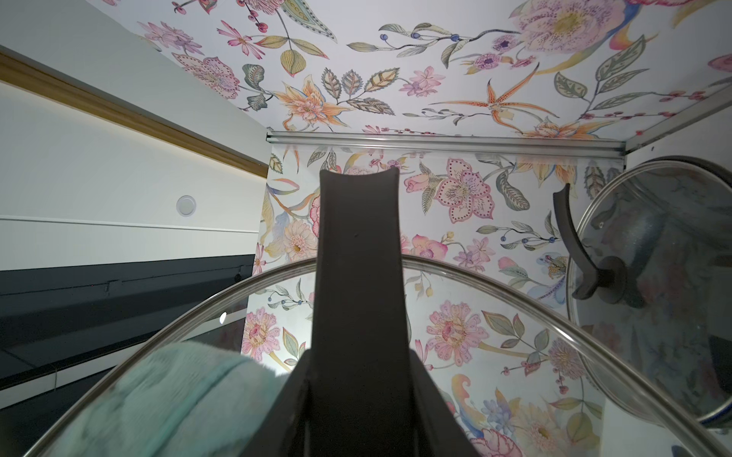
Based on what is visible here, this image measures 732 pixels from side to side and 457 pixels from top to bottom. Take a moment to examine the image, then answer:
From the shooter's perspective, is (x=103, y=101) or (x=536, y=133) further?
(x=103, y=101)

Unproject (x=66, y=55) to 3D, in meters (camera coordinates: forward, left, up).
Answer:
(1.139, 1.303, 0.684)

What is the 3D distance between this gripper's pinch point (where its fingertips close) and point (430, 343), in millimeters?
680

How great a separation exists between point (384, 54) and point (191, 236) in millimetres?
1869

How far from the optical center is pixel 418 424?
0.071 metres

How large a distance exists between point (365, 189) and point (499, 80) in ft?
1.514

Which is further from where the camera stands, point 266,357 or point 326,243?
point 266,357

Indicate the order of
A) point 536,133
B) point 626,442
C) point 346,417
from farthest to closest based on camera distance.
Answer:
1. point 536,133
2. point 626,442
3. point 346,417

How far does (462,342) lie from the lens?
26.23 inches

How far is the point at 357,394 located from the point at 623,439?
67.4 centimetres

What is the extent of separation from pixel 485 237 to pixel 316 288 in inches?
26.55

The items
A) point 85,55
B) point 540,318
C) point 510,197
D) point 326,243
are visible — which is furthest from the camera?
point 85,55

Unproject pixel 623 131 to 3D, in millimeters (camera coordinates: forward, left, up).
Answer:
(523, -546, 166)

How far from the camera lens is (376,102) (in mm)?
578

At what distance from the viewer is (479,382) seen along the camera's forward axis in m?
0.647

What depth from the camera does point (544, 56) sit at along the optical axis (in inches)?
14.80

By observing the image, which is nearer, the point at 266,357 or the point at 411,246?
the point at 411,246

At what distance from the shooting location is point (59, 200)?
3.883 feet

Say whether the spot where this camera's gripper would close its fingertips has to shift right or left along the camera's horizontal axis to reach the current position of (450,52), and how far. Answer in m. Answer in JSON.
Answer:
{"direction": "right", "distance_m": 0.144}

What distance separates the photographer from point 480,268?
664 mm

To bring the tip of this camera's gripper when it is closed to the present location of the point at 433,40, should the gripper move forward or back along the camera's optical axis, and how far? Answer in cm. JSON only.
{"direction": "forward", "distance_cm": 28.5}

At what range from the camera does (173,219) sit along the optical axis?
1.665 m

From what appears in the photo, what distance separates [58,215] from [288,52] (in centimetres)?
148.4

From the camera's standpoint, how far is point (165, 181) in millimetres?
1575

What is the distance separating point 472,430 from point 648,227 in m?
0.578

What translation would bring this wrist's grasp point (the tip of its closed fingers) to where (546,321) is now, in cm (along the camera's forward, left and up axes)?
(4.6, -10.3, -0.2)

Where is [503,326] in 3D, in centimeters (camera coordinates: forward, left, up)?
(63.9, -36.6, -25.2)
